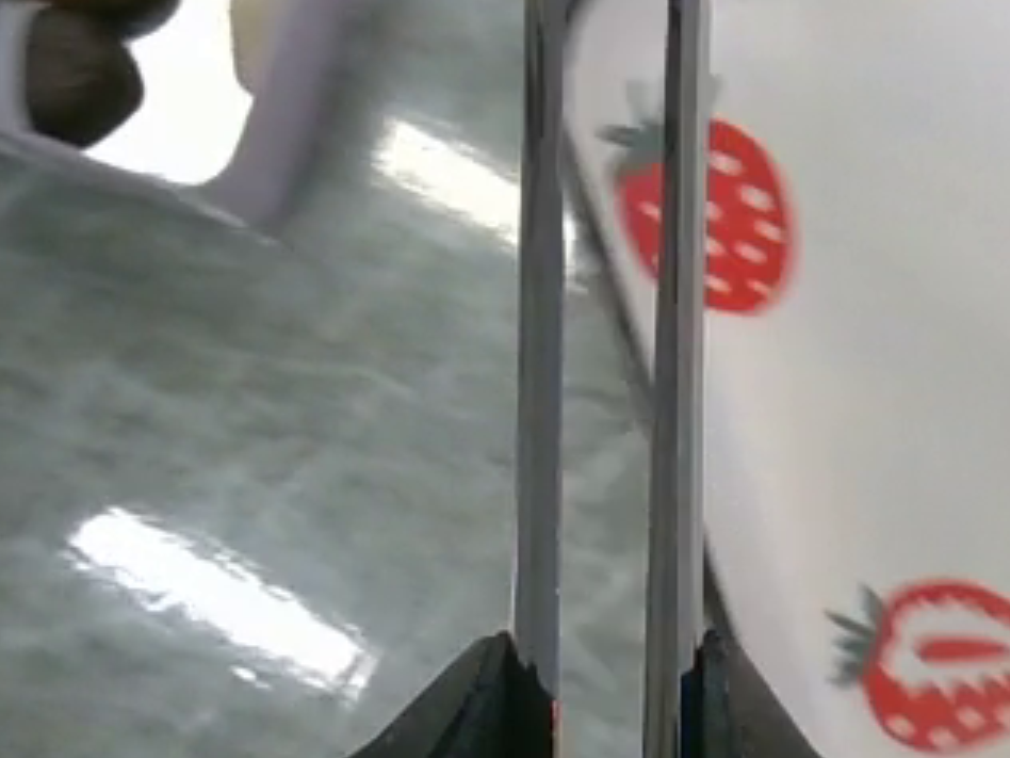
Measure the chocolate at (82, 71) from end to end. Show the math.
True span ≈ 2.9 cm
Endpoints: (61, 138), (99, 23)
Span in pixels = √((99 - 61)² + (138 - 23)²) = 121 px
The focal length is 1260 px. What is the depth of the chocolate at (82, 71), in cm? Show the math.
Depth = focal length · true span / span in pixels = 1260 · 2.9 / 121 = 30.2 cm
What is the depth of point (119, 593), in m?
0.33
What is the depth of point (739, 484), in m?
0.33
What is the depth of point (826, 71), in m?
0.33
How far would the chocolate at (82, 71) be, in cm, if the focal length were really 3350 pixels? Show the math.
Depth = focal length · true span / span in pixels = 3350 · 2.9 / 121 = 80.3 cm
